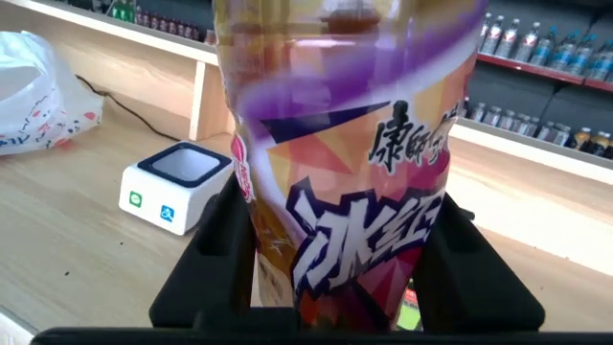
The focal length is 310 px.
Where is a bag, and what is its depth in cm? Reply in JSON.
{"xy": [50, 109], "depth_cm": 43.4}
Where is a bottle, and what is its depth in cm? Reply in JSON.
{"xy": [508, 42], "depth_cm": 156.3}
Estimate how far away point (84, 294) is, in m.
0.246
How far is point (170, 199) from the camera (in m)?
0.307
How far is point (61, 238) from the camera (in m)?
0.299
